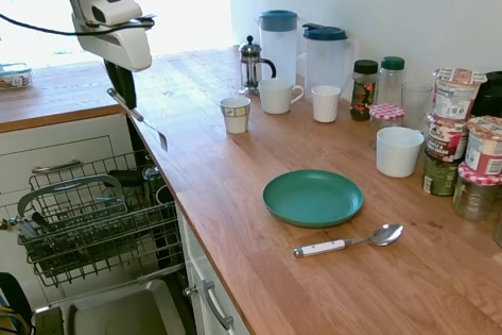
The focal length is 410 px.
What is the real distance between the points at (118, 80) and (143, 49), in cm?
13.0
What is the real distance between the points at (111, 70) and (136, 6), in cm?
15.6
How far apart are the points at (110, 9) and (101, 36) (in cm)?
9.5
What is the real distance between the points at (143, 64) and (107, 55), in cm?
9.2
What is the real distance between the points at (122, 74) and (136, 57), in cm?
9.0
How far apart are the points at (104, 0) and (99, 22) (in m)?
0.04
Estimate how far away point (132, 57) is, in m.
0.68
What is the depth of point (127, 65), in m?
0.70
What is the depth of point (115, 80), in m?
0.79
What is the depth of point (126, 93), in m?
0.79
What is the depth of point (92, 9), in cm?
65.5
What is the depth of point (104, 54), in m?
0.75
